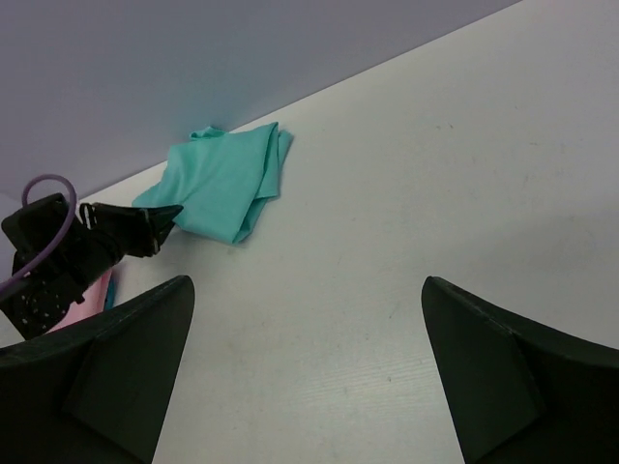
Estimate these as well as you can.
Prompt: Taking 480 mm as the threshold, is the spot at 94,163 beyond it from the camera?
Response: Yes.

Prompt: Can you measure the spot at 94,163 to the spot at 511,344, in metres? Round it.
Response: Approximately 0.85 m.

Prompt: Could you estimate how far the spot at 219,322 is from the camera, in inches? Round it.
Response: Approximately 22 in.

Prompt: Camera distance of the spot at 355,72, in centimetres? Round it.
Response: Approximately 63 cm.

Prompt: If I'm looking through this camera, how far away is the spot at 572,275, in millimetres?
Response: Approximately 374 mm.

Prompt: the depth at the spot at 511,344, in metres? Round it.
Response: Approximately 0.08 m.

